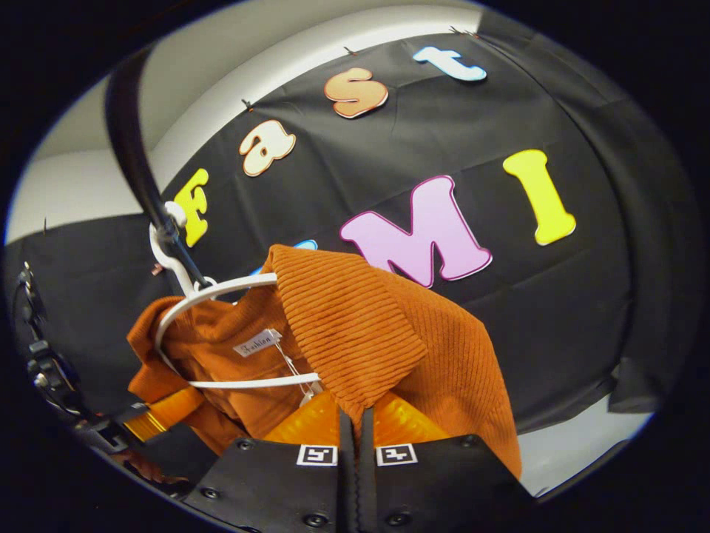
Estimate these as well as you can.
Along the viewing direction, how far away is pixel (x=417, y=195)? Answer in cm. Roughly 60.8 cm
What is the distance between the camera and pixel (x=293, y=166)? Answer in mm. Roughly 726 mm
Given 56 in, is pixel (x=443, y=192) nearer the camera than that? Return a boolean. True
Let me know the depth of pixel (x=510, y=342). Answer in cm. Roughly 58.4 cm
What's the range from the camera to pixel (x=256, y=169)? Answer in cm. Roughly 76.5 cm
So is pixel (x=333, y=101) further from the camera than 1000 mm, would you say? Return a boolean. False
